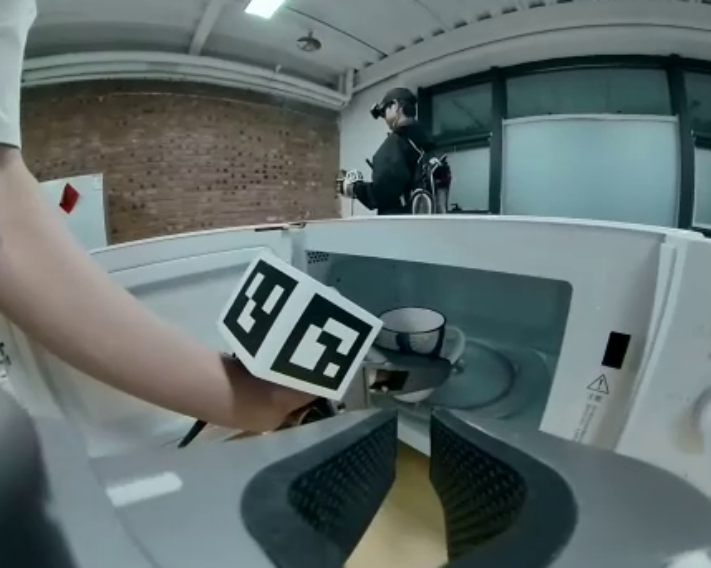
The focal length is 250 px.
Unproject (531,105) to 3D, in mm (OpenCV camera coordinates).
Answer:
(1454, -1643, 1591)

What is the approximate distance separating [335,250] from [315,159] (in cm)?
315.9

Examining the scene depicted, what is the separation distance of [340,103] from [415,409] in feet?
11.17

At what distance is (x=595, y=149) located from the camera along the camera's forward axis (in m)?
1.25

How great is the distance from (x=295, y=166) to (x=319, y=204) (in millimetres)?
539

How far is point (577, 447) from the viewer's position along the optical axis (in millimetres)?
48

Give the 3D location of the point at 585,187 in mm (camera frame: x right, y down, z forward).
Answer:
(1771, -809, 1384)

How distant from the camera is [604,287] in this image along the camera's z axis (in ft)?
0.29

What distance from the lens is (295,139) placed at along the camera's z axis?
2801mm

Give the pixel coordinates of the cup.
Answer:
(413, 328)

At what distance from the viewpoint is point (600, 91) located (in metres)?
1.11

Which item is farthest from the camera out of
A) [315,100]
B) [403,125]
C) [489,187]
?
[315,100]

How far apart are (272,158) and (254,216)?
2.234 ft

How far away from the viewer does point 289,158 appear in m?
2.82

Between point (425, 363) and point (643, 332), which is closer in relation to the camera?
point (643, 332)

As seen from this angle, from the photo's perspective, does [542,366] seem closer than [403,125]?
Yes

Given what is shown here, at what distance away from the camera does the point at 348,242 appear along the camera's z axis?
24.1cm

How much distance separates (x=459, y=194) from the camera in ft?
7.58
